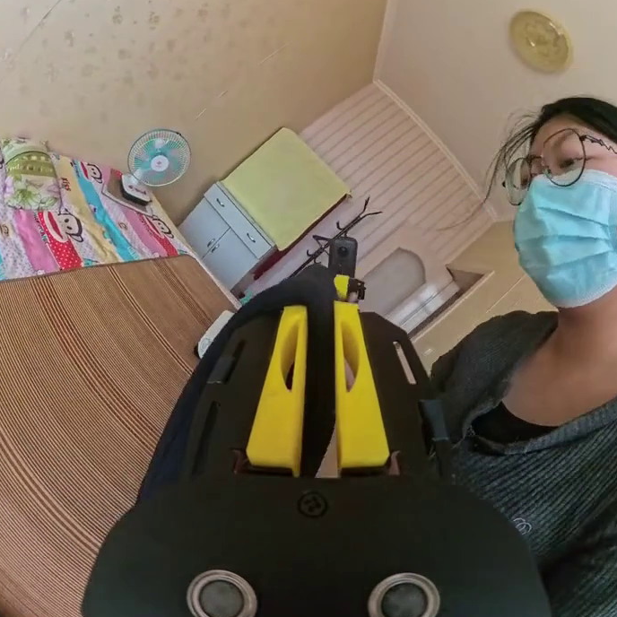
- Estimate the distance that separates the point at (x=345, y=507) and the point at (x=371, y=512). Give it in mm. Reply in plain English.
- Roughly 6mm.
- distance the point at (x=239, y=506) and the point at (x=368, y=498)
Give it in mm. Reply in plain English.
- About 29mm.
- Estimate how far from the lens the point at (x=345, y=507) is. Give it in mm. Reply in plain English.
- Roughly 45mm from the viewpoint.
